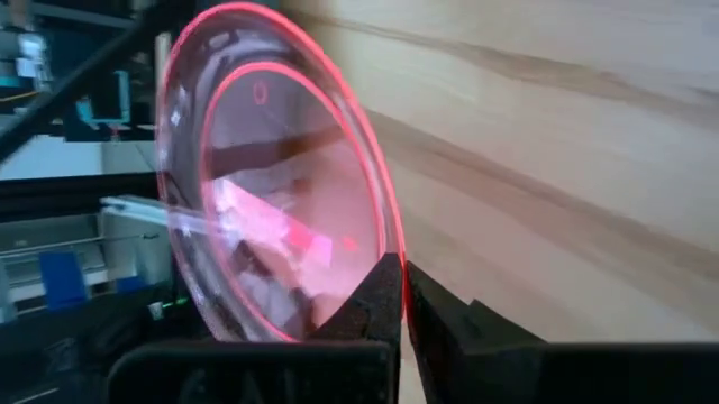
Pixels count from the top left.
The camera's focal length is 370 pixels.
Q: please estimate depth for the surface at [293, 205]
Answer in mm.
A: Around 157 mm.
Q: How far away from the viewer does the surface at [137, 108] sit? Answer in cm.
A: Around 216.7 cm.
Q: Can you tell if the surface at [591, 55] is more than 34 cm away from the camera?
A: No.
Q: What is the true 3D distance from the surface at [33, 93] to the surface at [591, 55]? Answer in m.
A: Around 2.667 m.
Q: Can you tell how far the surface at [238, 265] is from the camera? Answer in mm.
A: Around 177 mm.
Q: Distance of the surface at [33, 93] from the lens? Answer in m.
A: Around 1.960 m.
